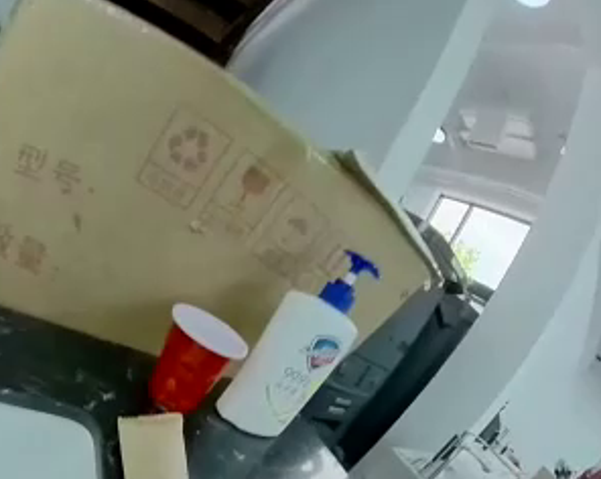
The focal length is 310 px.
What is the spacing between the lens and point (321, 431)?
961 millimetres

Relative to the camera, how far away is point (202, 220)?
267 millimetres

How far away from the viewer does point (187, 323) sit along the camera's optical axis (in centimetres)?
23.4

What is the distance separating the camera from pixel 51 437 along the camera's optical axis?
117mm

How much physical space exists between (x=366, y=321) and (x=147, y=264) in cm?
29.6

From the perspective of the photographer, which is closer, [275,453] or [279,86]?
[275,453]

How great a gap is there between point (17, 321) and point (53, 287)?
0.157ft

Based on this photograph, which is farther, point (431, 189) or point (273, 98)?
point (431, 189)

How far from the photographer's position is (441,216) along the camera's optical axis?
5.675 metres

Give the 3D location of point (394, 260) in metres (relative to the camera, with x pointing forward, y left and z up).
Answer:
(0.393, -0.113, -0.022)

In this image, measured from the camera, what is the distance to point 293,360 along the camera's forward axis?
266 millimetres

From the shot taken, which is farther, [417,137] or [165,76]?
[417,137]

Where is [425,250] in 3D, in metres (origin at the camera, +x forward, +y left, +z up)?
(0.402, -0.153, -0.009)

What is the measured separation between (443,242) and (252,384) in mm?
839

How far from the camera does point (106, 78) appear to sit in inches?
7.93

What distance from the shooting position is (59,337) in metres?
0.207

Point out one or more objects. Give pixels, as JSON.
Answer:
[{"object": "packet", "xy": [147, 459]}]

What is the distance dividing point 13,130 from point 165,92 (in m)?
0.122
